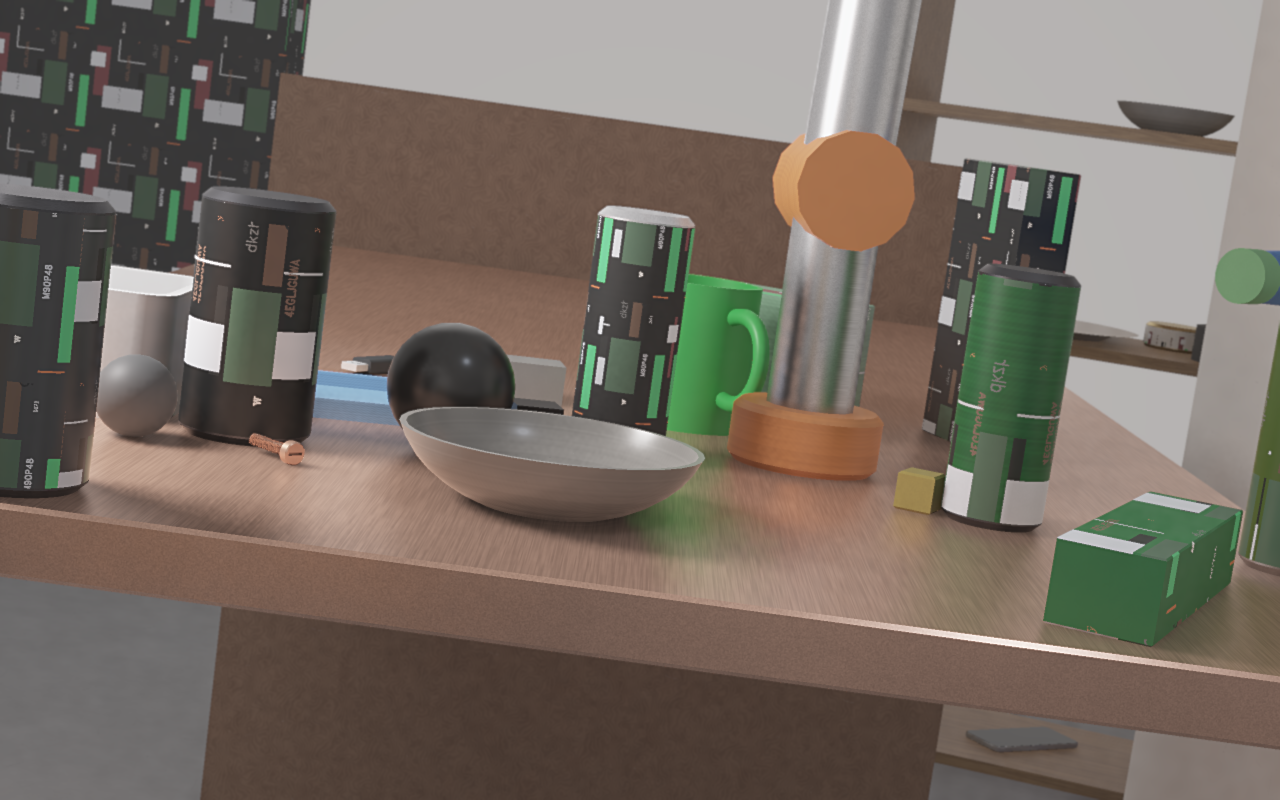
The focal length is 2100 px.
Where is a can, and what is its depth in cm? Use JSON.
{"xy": [633, 317], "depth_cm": 112.2}
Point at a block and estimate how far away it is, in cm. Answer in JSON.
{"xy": [919, 491], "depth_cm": 109.9}
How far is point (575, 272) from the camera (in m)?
2.228
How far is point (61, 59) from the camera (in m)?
3.509
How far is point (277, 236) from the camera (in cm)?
101.4
